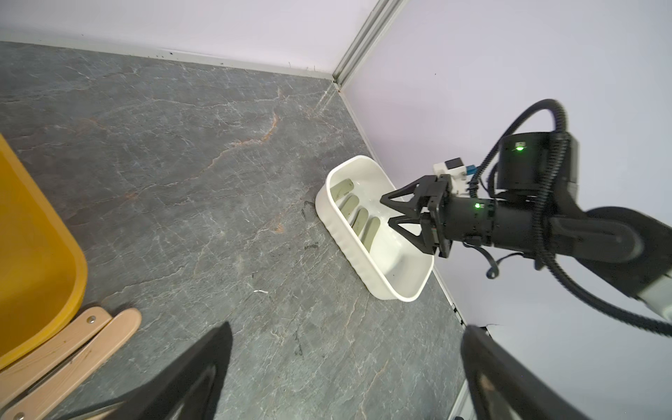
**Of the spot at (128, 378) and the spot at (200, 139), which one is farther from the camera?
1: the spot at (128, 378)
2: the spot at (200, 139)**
2

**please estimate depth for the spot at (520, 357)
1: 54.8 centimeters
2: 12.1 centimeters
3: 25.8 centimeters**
1

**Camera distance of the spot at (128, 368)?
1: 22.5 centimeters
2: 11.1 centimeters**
1

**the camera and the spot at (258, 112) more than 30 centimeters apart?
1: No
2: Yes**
2

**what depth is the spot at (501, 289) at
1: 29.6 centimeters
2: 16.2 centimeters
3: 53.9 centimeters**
3

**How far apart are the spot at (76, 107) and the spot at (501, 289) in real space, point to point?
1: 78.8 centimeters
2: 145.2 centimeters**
1

